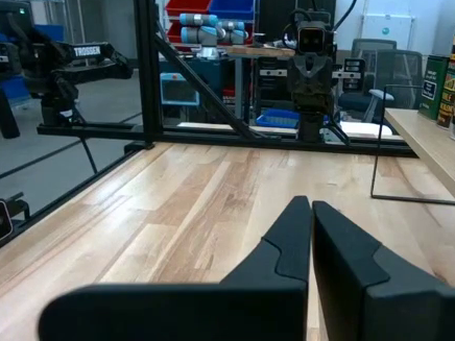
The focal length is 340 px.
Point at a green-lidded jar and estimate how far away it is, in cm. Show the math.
Location: (436, 64)
Endpoints: (427, 116), (438, 57)
Size in pixels = √((438 - 427)² + (116 - 57)²) = 60 px
Real size ≈ 7.7 cm
Depth = focal length × real size / size in pixels = 340 × 7.7 / 60 = 43.6 cm
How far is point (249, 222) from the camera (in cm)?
46.4
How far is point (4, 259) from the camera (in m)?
0.369
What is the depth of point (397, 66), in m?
3.392
